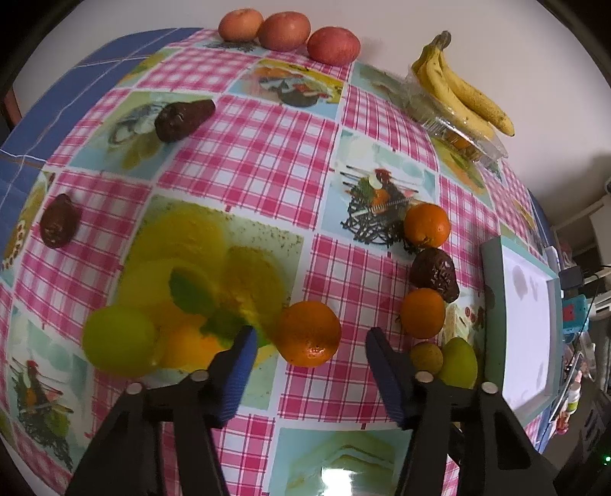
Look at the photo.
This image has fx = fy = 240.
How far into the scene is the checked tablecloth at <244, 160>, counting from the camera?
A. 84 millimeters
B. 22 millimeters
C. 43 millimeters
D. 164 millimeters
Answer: D.
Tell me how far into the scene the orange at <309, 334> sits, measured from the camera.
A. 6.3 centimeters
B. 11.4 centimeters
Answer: B.
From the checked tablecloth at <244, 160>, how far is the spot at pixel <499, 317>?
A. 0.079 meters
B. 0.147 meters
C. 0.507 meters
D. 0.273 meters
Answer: D.
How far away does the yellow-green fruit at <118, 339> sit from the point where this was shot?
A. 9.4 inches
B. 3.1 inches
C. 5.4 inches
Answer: B.
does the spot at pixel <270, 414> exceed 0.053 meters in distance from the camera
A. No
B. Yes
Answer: B.
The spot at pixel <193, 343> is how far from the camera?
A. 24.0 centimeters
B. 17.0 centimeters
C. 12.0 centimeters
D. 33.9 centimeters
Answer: C.
